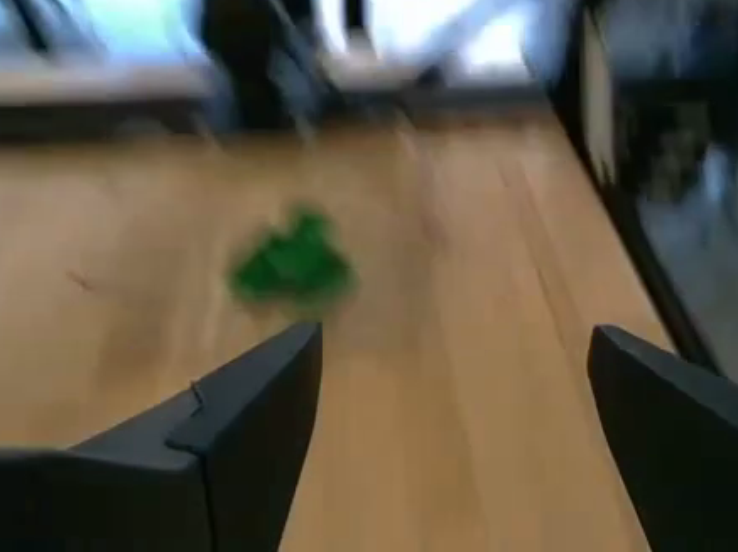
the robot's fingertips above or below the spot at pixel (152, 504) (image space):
above
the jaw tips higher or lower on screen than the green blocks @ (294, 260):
lower
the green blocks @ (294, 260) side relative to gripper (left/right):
left
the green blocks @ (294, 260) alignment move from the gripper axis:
4.4 in to the left / 4.6 in down
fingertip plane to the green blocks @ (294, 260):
14.1 in
